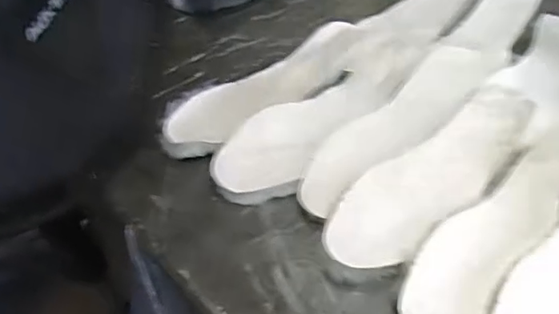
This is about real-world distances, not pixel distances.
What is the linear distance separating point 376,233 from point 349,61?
0.814 ft

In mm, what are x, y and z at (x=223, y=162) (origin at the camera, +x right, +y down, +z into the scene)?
(-55, 5, 586)

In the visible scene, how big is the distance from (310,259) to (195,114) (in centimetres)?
22.0

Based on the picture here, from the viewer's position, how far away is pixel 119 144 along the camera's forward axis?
623mm

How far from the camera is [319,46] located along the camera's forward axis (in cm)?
71.9

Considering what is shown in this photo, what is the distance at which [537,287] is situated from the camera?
455mm

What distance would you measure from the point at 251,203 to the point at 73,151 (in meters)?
0.185

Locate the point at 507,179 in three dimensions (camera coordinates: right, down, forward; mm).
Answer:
(211, 20, 548)

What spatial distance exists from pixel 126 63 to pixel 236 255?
0.242 meters

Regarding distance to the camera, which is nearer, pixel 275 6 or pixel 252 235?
pixel 252 235

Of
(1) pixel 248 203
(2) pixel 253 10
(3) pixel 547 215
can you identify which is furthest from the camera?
(2) pixel 253 10

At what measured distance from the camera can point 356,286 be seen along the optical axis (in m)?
0.495

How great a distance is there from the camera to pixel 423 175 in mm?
558

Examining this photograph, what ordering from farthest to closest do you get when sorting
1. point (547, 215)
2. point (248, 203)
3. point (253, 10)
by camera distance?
point (253, 10) → point (248, 203) → point (547, 215)

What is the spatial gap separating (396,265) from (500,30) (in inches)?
14.75

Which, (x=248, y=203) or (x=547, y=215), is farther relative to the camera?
(x=248, y=203)

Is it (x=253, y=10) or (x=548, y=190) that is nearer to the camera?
(x=548, y=190)

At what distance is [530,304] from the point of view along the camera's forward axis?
44.6 cm

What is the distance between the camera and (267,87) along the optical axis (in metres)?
0.675

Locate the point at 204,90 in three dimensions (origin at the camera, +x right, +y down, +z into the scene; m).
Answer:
(-0.086, -0.076, 0.680)

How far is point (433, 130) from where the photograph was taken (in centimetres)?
59.6

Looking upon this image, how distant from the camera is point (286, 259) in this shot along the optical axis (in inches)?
20.71

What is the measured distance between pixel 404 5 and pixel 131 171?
1.392ft
